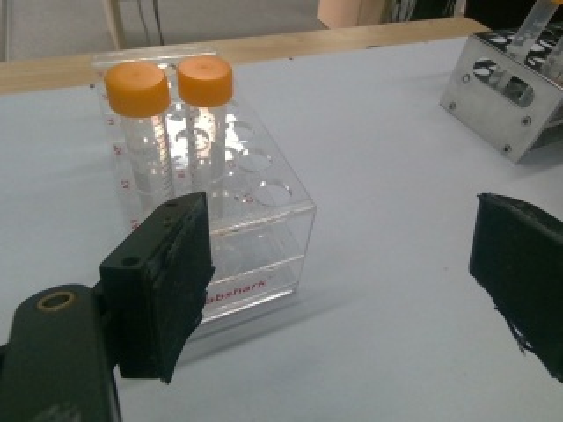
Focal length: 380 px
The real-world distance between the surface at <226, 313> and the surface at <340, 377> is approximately 0.07 meters.
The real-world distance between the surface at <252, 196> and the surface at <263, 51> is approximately 0.35 meters.
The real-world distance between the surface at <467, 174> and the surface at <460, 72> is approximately 0.11 meters.
